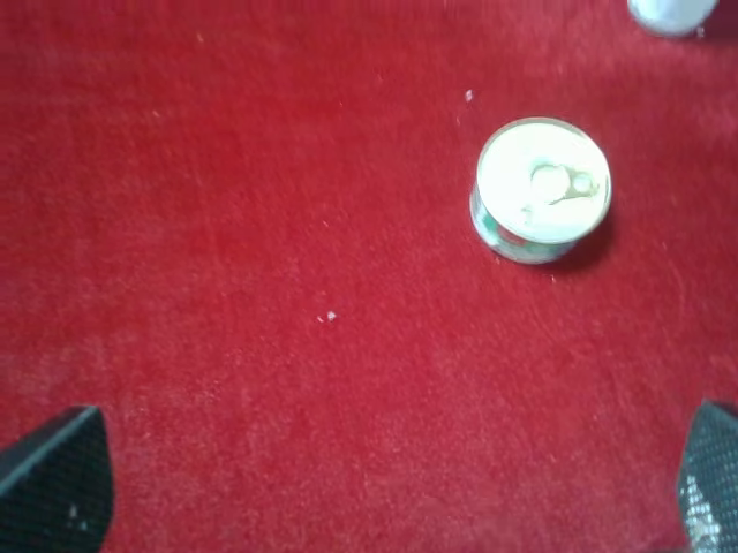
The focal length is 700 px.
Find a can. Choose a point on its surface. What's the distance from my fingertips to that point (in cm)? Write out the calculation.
Where the fingertips would meet: at (394, 451), depth ≈ 12.4 cm
Can: at (542, 192), depth ≈ 34.0 cm
Forward = object depth - fingertip depth = 34.0 - 12.4 = 21.6 cm
Right of the fingertips ≈ 7.8 cm
Down from the fingertips ≈ -7.3 cm
Distance = √(forward² + right² + down²) = √(21.6² + 7.8² + (-7.3)²) = 24.1 cm
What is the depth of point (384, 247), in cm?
36.7
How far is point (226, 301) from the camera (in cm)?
35.3
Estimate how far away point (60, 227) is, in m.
0.361
